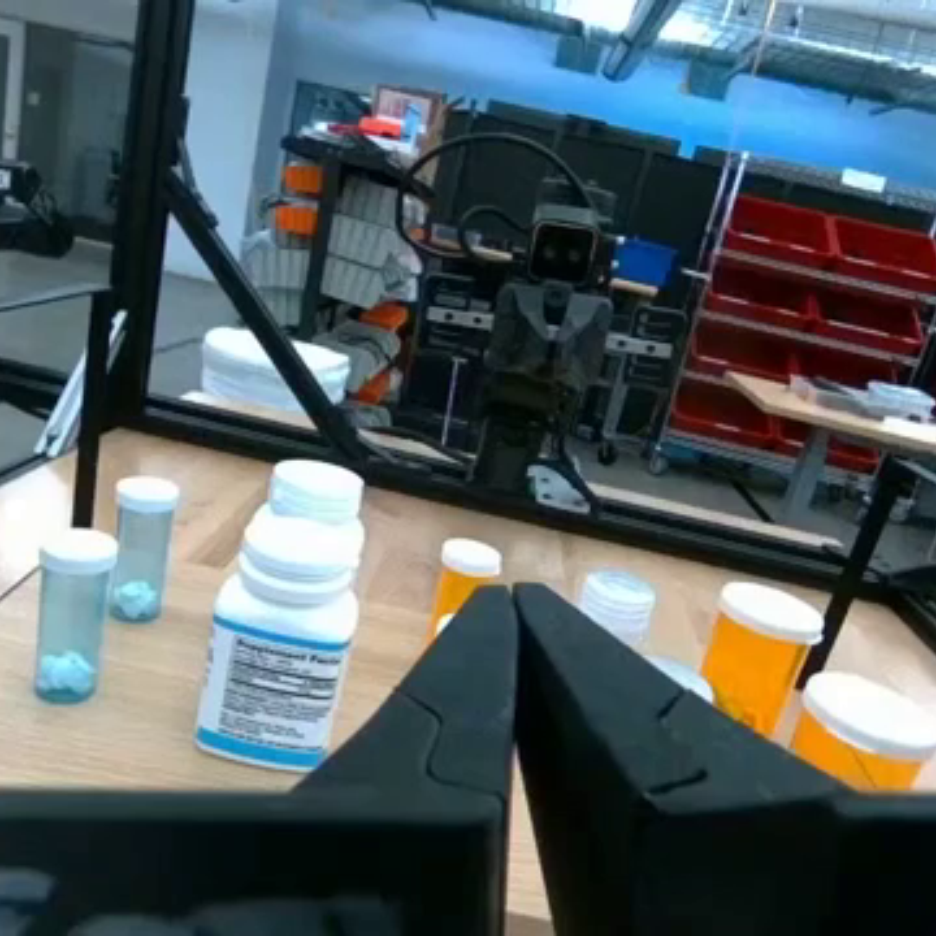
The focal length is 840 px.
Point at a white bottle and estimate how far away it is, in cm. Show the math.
Pixel: (284, 607)
Opposite edges: (251, 764), (307, 520)
Span in the image = √((307 − 251)² + (764 − 520)²) = 250 px
True span ≈ 8.8 cm
Distance = focal length × true span / span in the image = 840 × 8.8 / 250 = 29.6 cm
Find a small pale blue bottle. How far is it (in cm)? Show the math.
Pixel: (76, 555)
Opposite edges: (55, 703), (83, 528)
Span in the image = √((83 − 55)² + (703 − 528)²) = 177 px
True span ≈ 6.8 cm
Distance = focal length × true span / span in the image = 840 × 6.8 / 177 = 32.3 cm
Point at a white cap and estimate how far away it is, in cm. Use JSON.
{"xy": [760, 607], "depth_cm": 37.5}
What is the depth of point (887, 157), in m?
4.470
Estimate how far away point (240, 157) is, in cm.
449.5
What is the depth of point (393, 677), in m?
0.382
